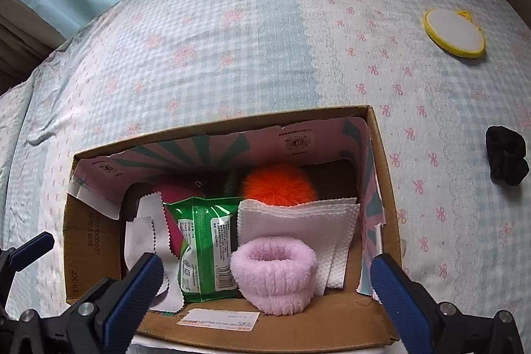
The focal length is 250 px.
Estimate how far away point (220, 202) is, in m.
0.21
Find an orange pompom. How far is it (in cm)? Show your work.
Location: (279, 184)
Endpoints: (243, 184), (311, 184)
Span in the image = 311 - 243 = 68 px
True span ≈ 6.0 cm
Distance = focal length * true span / span in the image = 250 * 6.0 / 68 = 22.1 cm
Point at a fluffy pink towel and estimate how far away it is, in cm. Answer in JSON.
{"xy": [275, 271], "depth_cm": 17.7}
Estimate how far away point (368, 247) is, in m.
0.19
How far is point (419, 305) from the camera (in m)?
0.07
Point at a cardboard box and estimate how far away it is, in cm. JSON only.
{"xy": [343, 319], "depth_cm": 16.0}
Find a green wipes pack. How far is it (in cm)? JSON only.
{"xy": [206, 222], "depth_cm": 20.6}
